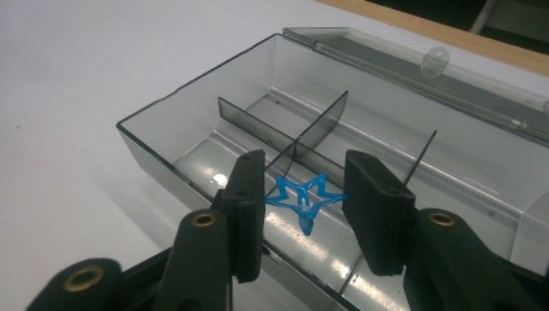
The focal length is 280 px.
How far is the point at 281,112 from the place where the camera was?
0.209m

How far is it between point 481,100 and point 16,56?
402 mm

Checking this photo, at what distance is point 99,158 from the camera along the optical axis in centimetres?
17.6

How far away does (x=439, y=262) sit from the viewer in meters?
0.054

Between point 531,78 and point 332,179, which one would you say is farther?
point 531,78

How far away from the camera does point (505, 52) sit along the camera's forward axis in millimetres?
302

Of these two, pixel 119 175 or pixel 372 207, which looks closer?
pixel 372 207

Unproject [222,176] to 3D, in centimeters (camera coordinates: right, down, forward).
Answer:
(-3.1, 1.3, 16.8)

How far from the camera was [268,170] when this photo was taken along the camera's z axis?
13.9 centimetres

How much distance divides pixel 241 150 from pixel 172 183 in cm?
5.9

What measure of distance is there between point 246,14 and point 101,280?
33.1 centimetres

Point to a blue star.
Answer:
(303,197)

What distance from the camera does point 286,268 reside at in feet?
0.322

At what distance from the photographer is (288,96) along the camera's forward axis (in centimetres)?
21.7

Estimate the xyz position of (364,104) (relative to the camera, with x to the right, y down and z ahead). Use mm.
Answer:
(59, -34, 185)

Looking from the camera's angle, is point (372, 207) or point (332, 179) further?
point (332, 179)

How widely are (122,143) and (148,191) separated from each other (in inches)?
1.83

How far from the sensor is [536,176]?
0.469 feet
